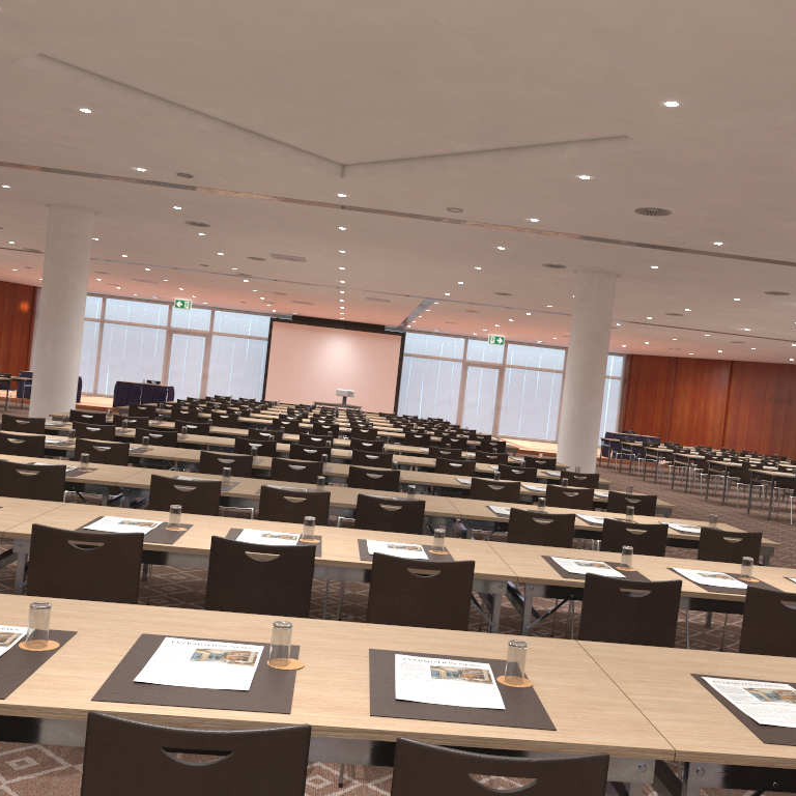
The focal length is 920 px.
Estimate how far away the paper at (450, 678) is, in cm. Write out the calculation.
Endpoints: (394, 676), (498, 688)
Actual size ≈ 29.0 cm
Size in pixels = √((498 − 394)² + (688 − 676)²) = 105 px
Depth = focal length × actual size ÷ size in pixels = 920 × 29.0 ÷ 105 = 254.1 cm
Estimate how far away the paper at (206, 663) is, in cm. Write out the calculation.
Endpoints: (133, 680), (263, 648)
Actual size ≈ 36.1 cm
Size in pixels = √((263 − 133)² + (680 − 648)²) = 134 px
Depth = focal length × actual size ÷ size in pixels = 920 × 36.1 ÷ 134 = 247.9 cm
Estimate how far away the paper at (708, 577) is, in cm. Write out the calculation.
Endpoints: (669, 567), (747, 587)
Actual size ≈ 41.3 cm
Size in pixels = √((747 − 669)² + (587 − 567)²) = 81 px
Depth = focal length × actual size ÷ size in pixels = 920 × 41.3 ÷ 81 = 469.1 cm
